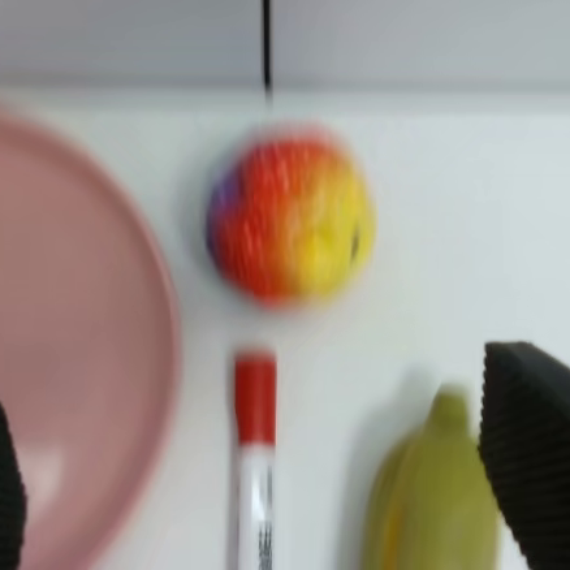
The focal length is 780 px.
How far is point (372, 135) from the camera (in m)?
0.35
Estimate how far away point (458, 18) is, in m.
0.32
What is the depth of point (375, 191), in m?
0.34
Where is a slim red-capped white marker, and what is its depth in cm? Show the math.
Location: (255, 374)
Opposite edges: (238, 460), (273, 460)
Apparent span = 273 − 238 = 35 px
Real span ≈ 1.3 cm
Depth = focal length × real span ÷ apparent span = 780 × 1.3 ÷ 35 = 29.0 cm
